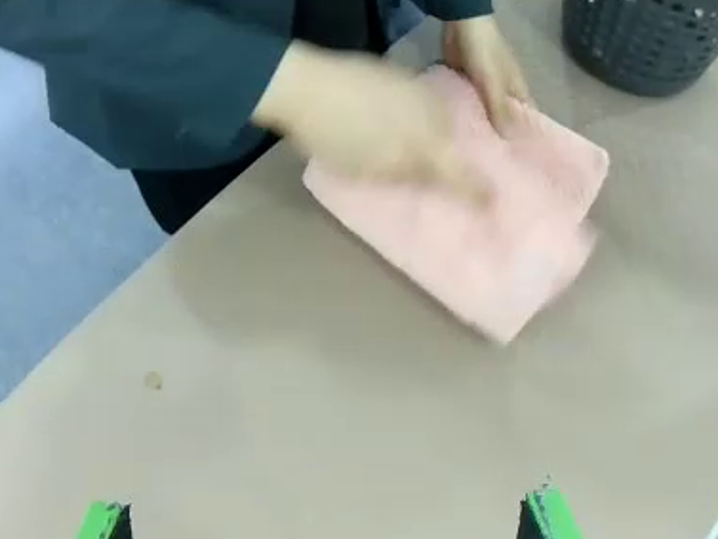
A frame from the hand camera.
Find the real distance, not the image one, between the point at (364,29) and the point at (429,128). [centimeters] The distance is about 22.2 cm.
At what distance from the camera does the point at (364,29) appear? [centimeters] It's 70.6 cm away.
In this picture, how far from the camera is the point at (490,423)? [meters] Roughly 0.616 m.
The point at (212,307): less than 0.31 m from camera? No.
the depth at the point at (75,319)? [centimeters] Approximately 162.0 cm.
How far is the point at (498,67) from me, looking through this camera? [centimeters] 70.4 cm from the camera.
